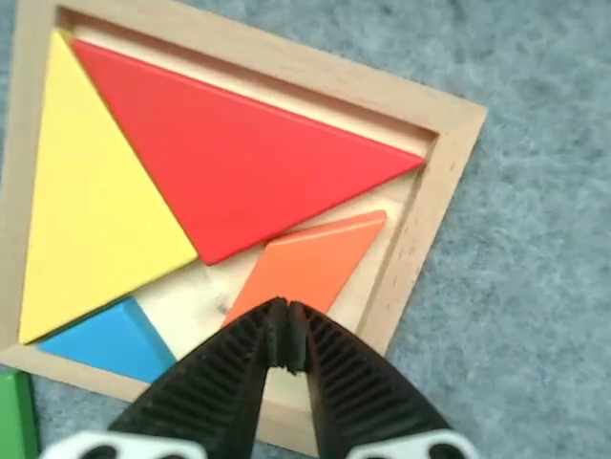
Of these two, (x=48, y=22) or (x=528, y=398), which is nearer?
(x=48, y=22)

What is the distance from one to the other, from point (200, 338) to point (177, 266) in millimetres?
29

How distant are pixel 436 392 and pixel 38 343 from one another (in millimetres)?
129

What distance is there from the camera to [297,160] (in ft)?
0.375

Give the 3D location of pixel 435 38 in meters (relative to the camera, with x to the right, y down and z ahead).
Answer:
(0.032, -0.050, 0.114)

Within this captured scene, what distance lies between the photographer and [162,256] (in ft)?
0.408

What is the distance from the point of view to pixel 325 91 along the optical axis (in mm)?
111

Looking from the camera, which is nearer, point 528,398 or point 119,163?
point 119,163

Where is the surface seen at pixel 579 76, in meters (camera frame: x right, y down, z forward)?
(0.070, -0.040, 0.114)

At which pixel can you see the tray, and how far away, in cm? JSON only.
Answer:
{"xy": [447, 181], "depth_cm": 11.5}

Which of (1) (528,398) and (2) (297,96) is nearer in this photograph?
(2) (297,96)

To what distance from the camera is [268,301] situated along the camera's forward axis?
0.122 metres

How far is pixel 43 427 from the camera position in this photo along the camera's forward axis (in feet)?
0.508

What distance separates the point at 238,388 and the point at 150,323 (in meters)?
0.061

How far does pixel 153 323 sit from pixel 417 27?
0.117m

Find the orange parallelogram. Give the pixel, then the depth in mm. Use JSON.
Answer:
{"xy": [308, 263], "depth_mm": 123}

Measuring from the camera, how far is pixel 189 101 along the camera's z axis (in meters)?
0.111

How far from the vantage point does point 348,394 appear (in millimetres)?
88

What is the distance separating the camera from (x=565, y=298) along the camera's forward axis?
13.0cm
